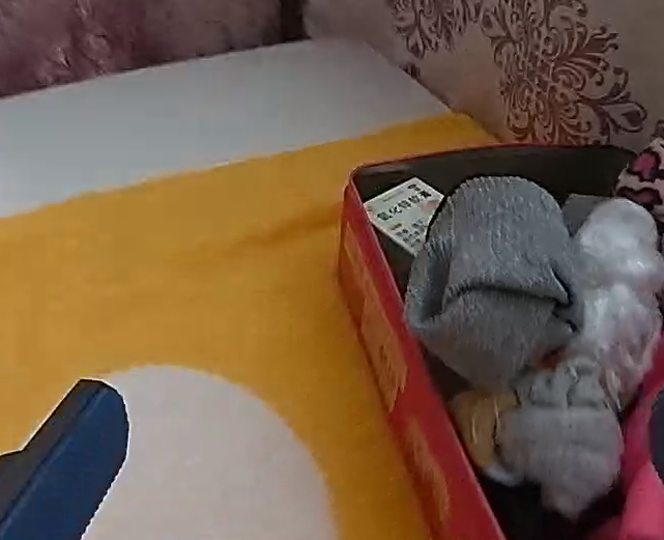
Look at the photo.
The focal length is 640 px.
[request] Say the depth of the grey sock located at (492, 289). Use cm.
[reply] 18.3 centimetres
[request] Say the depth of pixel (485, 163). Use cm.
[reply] 32.5 centimetres
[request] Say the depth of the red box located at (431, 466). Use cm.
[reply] 21.7 centimetres
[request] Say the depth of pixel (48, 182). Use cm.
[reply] 37.4 centimetres
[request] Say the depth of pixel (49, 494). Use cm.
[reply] 8.4 centimetres
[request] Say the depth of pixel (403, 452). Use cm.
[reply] 25.1 centimetres
